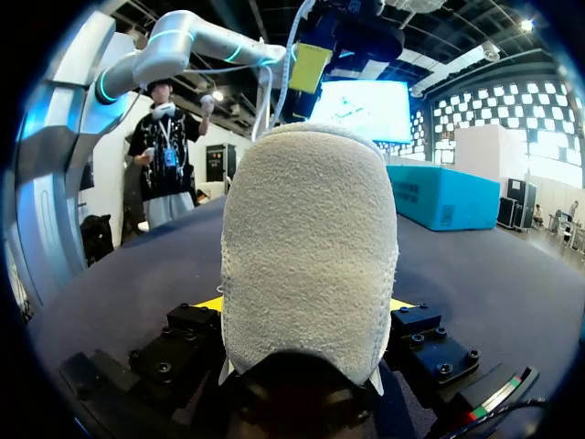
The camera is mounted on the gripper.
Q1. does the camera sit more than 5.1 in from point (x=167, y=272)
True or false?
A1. True

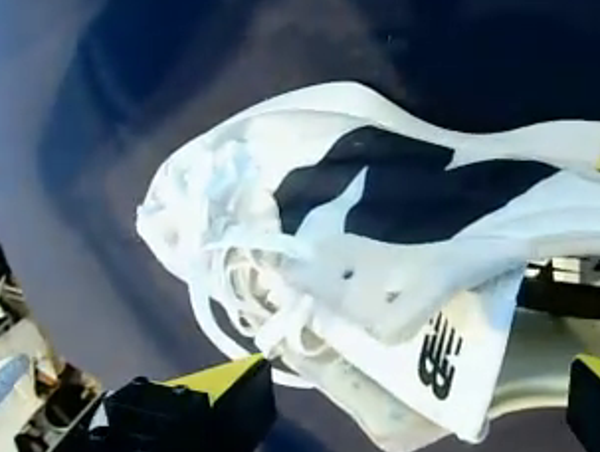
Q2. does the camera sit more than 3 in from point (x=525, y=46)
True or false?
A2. True

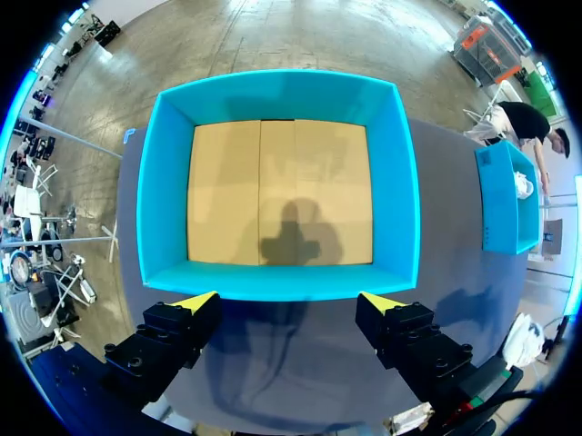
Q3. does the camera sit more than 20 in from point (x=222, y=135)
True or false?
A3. False

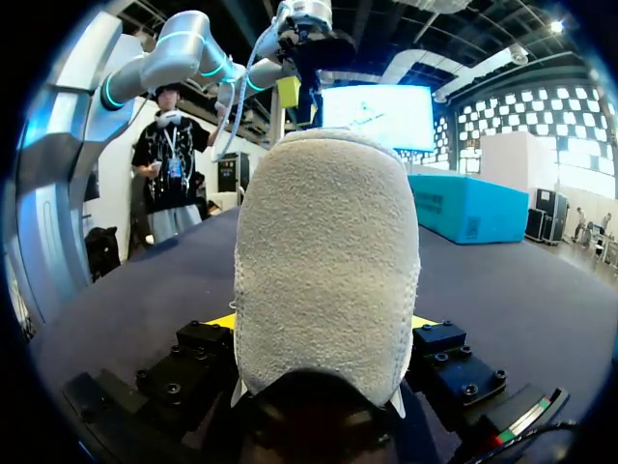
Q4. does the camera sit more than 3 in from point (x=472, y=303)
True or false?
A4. True

